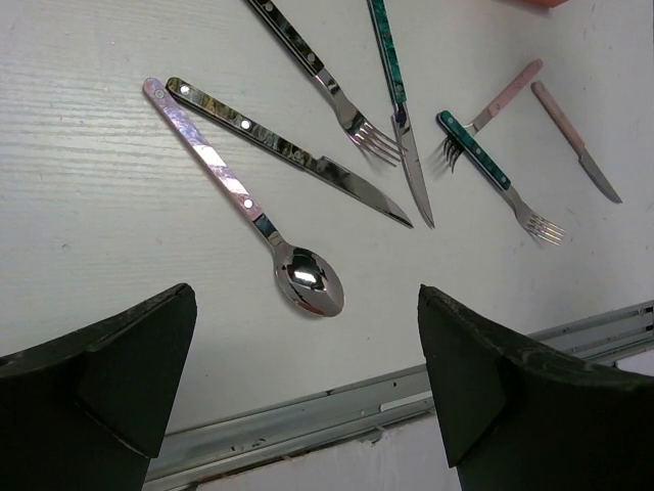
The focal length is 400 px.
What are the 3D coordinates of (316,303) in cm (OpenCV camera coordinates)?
(-0.2, 4.1, 30.6)

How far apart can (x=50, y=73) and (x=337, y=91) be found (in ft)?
0.66

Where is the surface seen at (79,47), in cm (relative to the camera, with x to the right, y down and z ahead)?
(-14.8, -12.4, 24.5)

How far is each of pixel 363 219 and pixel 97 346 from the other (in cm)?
27.9

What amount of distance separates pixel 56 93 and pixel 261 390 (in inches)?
9.49

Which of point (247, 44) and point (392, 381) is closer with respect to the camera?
point (247, 44)

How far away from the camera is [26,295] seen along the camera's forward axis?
235 mm

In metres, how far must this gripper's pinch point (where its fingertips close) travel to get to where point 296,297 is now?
0.15

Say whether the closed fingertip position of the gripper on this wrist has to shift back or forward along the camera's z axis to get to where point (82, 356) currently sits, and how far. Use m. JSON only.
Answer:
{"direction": "back", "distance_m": 0.068}

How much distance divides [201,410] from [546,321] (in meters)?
0.41

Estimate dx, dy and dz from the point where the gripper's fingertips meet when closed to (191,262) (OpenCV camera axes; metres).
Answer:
(-0.084, -0.008, 0.131)

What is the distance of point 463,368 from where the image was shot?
101mm

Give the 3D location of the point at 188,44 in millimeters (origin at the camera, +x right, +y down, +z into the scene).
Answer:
(-91, -142, 275)

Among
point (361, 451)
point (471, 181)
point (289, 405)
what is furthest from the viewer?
point (471, 181)

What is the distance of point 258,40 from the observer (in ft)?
0.98

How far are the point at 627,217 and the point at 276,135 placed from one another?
0.54 meters

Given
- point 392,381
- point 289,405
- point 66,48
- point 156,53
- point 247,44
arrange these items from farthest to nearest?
1. point 392,381
2. point 289,405
3. point 247,44
4. point 156,53
5. point 66,48

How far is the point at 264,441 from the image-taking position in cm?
30.9

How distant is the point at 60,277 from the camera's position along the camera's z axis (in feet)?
0.80

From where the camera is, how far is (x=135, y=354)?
0.10m

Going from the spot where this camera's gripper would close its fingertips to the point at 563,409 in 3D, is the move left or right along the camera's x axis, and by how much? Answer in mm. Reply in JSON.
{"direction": "right", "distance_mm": 42}

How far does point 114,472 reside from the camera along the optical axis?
3.67 inches

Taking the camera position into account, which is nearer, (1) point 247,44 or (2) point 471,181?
(1) point 247,44

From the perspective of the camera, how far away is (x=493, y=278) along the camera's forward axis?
430mm

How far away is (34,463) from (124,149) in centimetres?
22.7

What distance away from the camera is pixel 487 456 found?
8.6 centimetres

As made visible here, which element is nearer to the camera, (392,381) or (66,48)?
(66,48)
